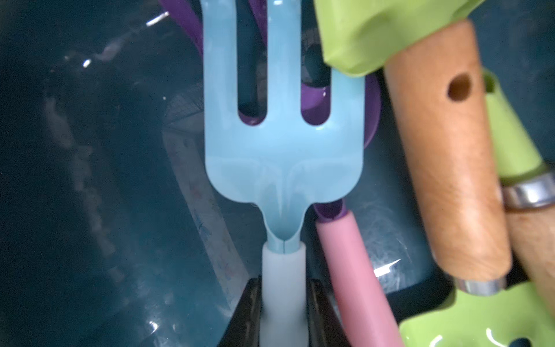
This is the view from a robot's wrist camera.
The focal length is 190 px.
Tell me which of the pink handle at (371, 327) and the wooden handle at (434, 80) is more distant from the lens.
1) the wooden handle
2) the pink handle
2

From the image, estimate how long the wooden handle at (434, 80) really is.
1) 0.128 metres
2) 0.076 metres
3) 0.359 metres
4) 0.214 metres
2

